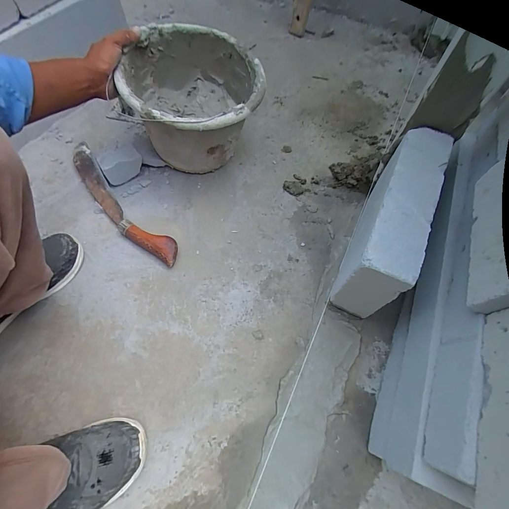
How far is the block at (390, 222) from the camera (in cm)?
51.5
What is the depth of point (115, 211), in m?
0.611
